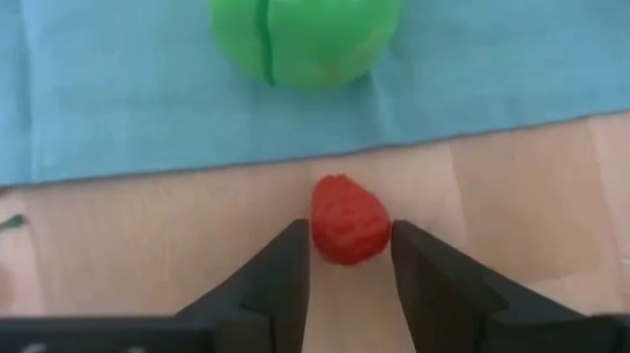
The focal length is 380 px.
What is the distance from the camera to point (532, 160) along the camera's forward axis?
0.122 metres

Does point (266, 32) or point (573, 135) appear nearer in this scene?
point (266, 32)

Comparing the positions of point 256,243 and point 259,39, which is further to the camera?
point 256,243

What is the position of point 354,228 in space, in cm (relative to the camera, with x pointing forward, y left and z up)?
(10.6, -1.1, -1.5)

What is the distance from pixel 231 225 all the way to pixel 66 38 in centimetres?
8.3

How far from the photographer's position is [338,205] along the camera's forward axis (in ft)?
0.360

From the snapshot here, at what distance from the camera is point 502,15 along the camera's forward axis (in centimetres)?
12.2

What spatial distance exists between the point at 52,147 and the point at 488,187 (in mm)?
144

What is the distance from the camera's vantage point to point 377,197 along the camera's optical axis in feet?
0.403

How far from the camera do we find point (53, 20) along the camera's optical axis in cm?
12.5

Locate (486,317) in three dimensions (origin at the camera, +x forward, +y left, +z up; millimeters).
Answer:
(60, -28, -23)

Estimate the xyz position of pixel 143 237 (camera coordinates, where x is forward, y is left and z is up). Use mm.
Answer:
(125, 57, -20)

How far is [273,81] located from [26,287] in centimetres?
10.8

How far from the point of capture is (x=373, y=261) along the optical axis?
0.123 metres

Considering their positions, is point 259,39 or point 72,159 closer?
point 259,39

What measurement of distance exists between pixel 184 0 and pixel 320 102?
0.185ft

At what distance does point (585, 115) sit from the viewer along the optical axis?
120 mm

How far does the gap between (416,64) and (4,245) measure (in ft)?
0.492

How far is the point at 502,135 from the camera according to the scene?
122 millimetres

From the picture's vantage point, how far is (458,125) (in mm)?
121

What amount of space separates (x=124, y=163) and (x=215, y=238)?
0.127 feet
